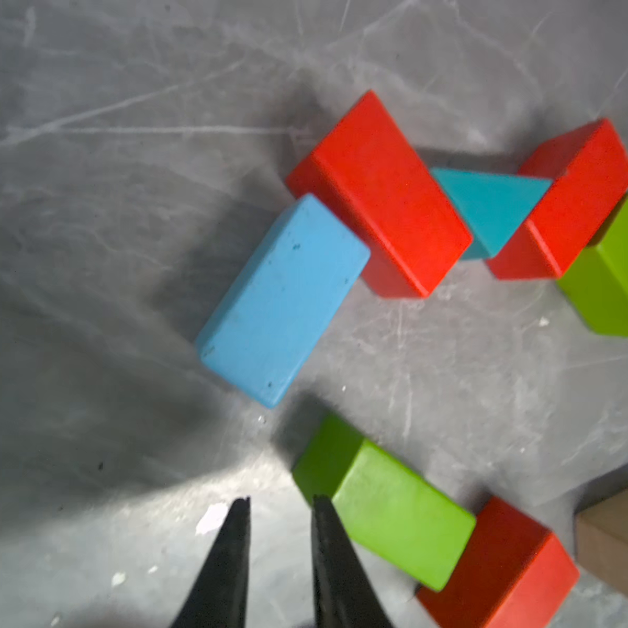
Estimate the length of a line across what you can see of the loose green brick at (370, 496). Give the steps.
Actual size ≈ 6.7 cm
Edge pixels: (304, 450), (459, 559)
Size in pixels = √((459 - 304)² + (559 - 450)²) = 189 px
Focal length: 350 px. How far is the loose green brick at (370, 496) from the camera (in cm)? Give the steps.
Distance from the camera = focal length · actual size / size in pixels = 350 · 6.7 / 189 = 12.4 cm
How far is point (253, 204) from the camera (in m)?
0.129
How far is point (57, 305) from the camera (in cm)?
11.3
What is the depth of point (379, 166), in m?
0.111
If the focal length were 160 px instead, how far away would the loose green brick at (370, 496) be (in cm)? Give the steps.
Distance from the camera = focal length · actual size / size in pixels = 160 · 6.7 / 189 = 5.7 cm
